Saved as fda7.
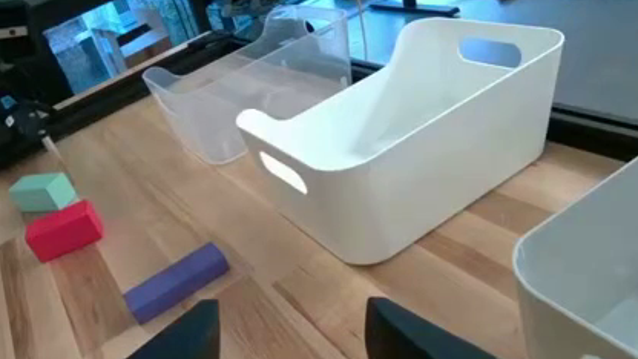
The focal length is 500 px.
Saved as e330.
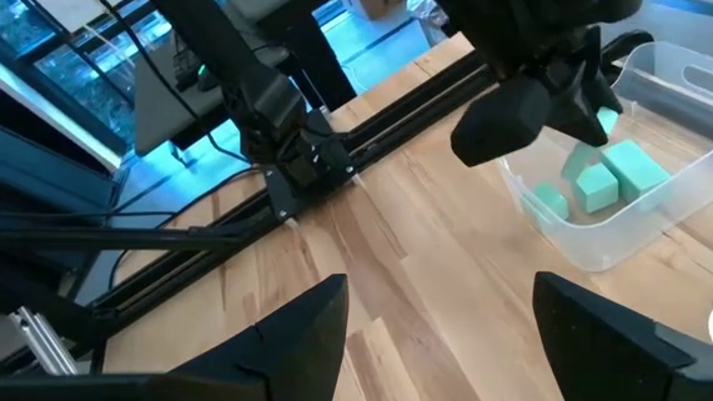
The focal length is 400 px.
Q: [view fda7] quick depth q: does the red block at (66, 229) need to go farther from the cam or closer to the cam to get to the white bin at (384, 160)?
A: Closer
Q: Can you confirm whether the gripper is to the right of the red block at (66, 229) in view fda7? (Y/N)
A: Y
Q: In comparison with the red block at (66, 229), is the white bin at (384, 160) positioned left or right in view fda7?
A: Right
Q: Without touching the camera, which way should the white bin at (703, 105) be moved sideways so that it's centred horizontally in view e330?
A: Left
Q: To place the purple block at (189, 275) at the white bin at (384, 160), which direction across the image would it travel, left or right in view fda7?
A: Right
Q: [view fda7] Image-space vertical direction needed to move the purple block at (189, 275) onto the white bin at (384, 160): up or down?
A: Up
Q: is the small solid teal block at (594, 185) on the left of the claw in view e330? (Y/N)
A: N
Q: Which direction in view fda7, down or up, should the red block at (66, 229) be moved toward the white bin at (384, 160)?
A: Up
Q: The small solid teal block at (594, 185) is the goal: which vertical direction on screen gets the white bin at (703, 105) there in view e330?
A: Down
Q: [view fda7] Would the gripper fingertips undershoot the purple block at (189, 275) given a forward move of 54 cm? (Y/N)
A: N
